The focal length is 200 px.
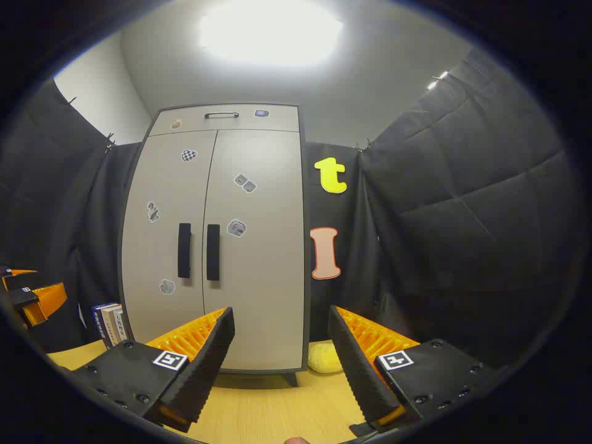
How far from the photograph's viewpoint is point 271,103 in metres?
0.574

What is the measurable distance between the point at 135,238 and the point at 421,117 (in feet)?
3.907

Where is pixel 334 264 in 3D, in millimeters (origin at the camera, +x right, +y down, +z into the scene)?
(211, 258, 1032)

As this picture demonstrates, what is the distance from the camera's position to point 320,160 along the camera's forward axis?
1143 mm

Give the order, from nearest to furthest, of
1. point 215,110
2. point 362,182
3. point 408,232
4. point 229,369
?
point 229,369 → point 215,110 → point 408,232 → point 362,182

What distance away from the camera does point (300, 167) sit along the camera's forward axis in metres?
0.521

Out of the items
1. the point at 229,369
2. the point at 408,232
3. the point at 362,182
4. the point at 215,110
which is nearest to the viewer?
the point at 229,369

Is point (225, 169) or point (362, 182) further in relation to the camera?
point (362, 182)

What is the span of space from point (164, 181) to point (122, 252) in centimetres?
25.7

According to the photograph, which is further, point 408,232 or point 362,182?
point 362,182

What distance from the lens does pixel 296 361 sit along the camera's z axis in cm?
41.2

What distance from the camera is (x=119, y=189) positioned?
2.827 ft

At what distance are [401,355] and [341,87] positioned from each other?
230.6 cm

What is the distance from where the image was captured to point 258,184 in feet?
1.609

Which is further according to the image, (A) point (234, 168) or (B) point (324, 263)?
(B) point (324, 263)

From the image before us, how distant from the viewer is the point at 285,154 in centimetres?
52.5

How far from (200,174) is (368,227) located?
2.888ft

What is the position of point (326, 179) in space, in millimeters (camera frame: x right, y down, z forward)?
(181, -284, 1120)

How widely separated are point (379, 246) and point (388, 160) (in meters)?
0.515

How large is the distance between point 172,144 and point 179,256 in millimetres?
382

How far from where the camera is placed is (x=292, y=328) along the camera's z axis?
0.430m

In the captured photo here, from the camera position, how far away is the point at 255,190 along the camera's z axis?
48.5 centimetres

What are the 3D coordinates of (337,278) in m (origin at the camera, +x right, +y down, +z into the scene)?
(0.236, 0.355, 1.044)
